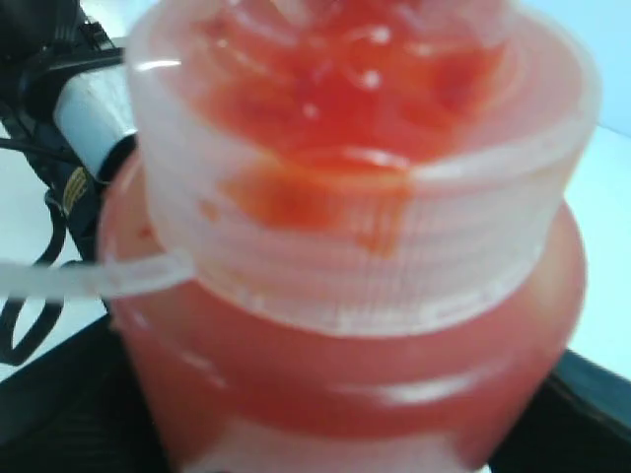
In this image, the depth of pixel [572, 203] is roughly 44.0 cm.
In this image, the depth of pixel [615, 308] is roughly 32.8 cm.
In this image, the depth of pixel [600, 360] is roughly 29.2 cm.
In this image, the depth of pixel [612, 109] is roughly 53.3 cm.
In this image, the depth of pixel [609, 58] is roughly 51.3 cm.
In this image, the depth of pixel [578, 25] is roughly 52.5 cm.
